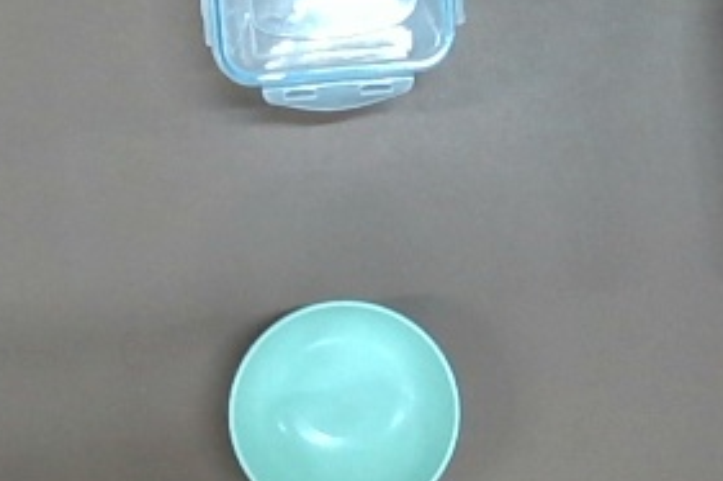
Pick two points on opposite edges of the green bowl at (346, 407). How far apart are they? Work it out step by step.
True size ≈ 13.8 cm
Opposite edges: (230, 414), (459, 414)
Size in pixels = 459 - 230 = 229 px
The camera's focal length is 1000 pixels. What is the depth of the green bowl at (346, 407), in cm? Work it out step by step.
Depth = focal length × true size / size in pixels = 1000 × 13.8 / 229 = 60.3 cm
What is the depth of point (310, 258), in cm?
62.2
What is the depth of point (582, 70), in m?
0.604
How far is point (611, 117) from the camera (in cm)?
60.8
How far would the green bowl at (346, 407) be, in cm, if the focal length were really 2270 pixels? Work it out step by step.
Depth = focal length × true size / size in pixels = 2270 × 13.8 / 229 = 136.8 cm
